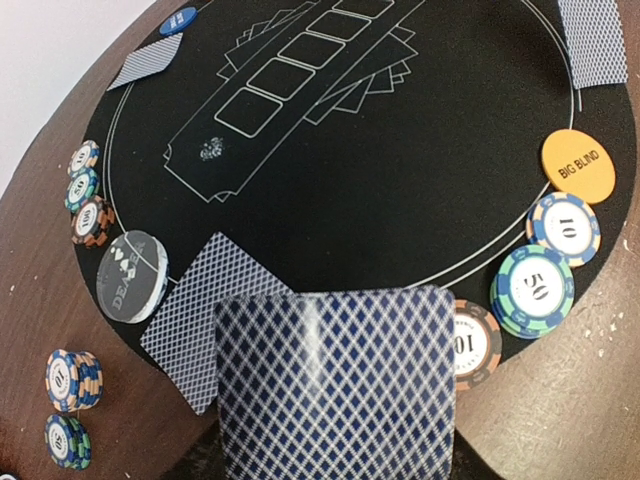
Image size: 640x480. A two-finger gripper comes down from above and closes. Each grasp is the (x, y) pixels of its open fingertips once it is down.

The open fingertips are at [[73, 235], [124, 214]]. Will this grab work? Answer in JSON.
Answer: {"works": true}

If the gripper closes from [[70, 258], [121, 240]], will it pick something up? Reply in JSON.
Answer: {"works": false, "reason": "slips"}

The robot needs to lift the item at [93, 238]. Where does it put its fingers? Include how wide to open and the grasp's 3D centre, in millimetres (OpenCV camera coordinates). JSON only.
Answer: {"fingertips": [[81, 261], [113, 189]], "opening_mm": 62, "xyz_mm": [-179, -19, 218]}

